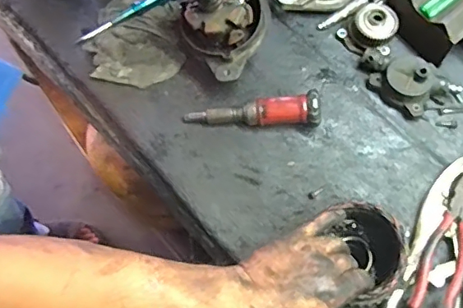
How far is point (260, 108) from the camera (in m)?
0.695
